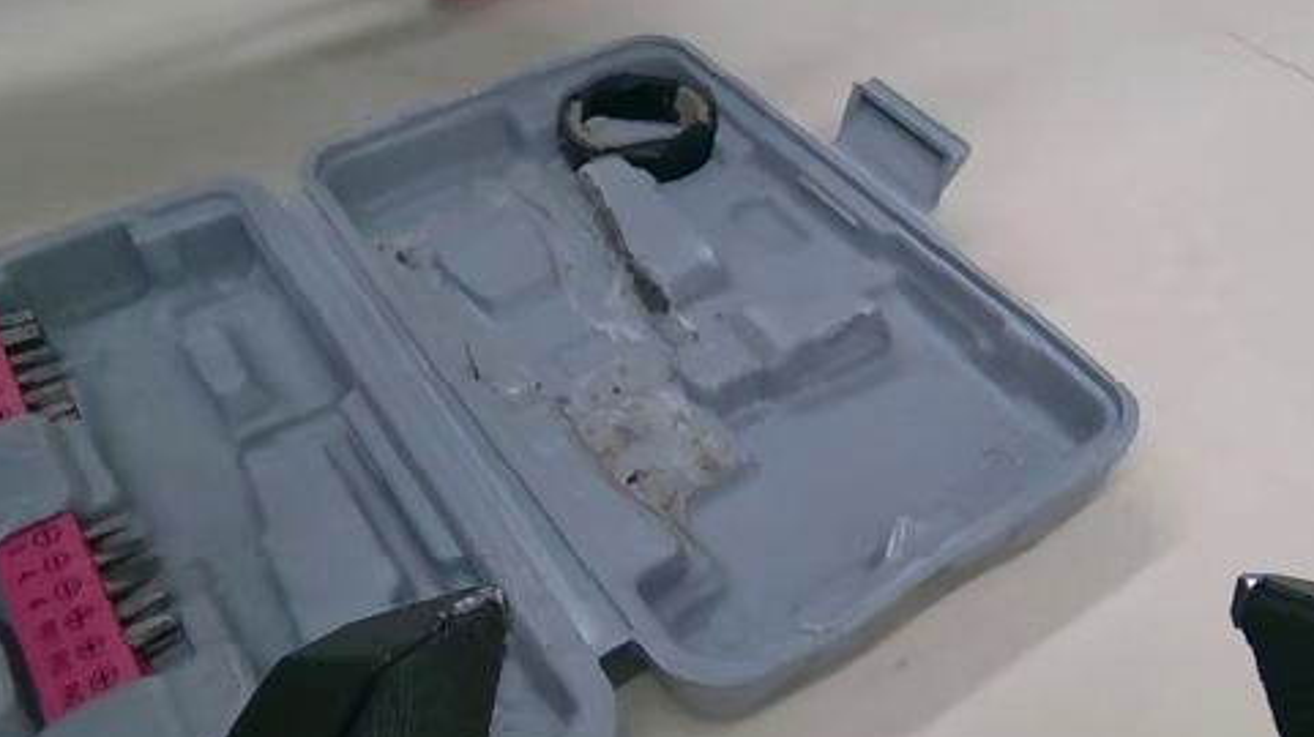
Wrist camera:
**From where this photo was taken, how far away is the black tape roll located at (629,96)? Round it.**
31 cm

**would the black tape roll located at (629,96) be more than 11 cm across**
no

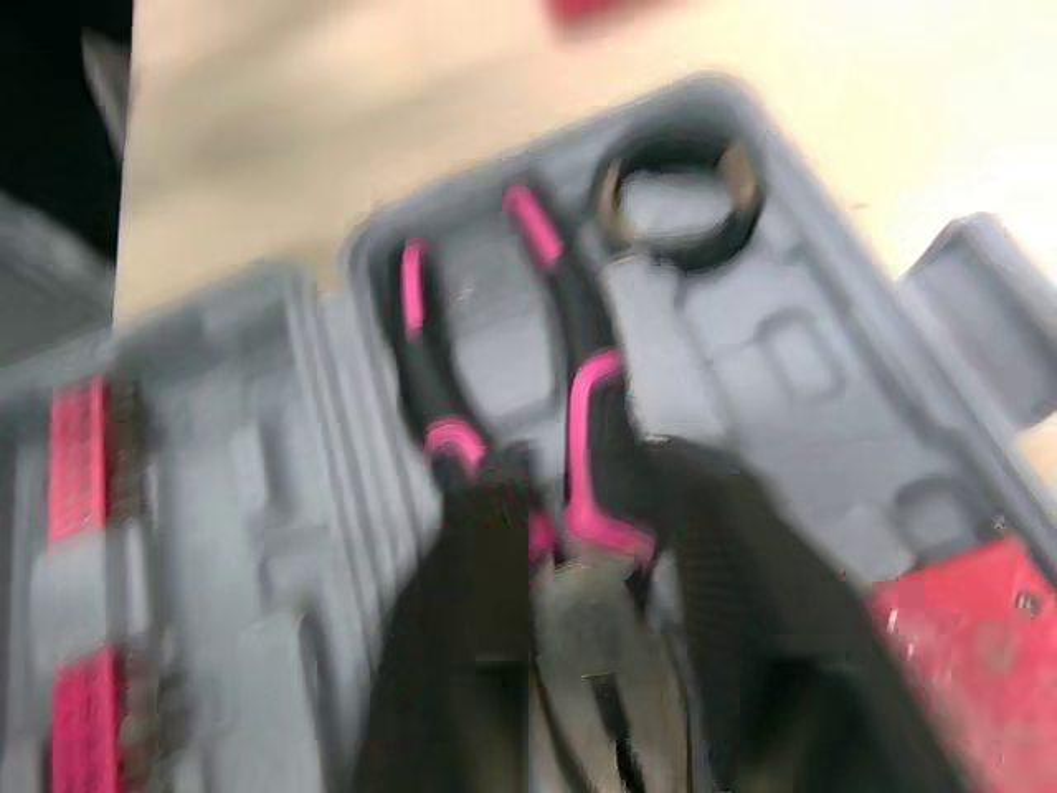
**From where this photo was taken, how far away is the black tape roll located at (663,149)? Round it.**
17 cm

